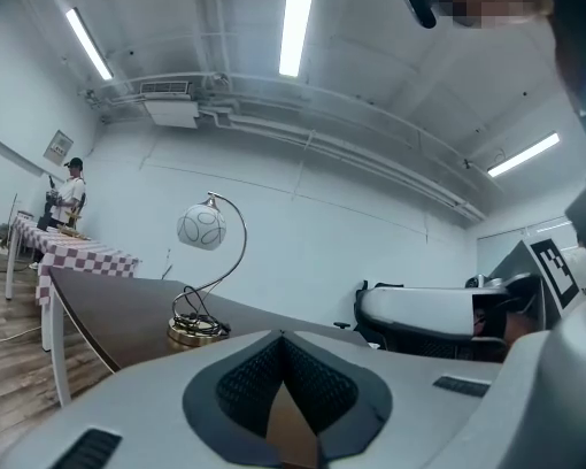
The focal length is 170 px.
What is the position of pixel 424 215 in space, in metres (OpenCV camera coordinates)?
(2.294, -0.344, 2.642)

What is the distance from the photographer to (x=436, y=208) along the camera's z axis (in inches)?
107.52

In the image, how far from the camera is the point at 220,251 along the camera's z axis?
205.5 centimetres

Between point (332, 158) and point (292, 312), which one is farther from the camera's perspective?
point (332, 158)

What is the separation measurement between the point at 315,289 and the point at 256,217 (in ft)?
3.88

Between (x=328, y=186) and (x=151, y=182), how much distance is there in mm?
2667

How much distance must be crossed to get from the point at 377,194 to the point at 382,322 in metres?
2.86

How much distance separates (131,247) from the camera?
6.142 ft

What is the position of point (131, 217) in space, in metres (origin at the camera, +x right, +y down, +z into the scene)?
(-2.353, -0.267, 1.953)

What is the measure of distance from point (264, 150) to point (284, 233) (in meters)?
1.33

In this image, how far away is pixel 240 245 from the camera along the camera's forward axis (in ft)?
6.91

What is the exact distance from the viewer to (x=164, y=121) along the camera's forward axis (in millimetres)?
2044

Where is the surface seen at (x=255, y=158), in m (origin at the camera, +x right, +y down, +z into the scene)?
(-0.540, -1.132, 2.406)

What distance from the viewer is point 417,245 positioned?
8.151 feet

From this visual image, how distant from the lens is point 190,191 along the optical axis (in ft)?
7.09

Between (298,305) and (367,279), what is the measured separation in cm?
100.2

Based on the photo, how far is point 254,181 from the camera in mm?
2320

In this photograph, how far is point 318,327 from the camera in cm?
79.1

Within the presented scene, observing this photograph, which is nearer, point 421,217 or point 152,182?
point 152,182

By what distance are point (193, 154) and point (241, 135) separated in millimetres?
810

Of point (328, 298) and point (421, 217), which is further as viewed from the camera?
point (421, 217)
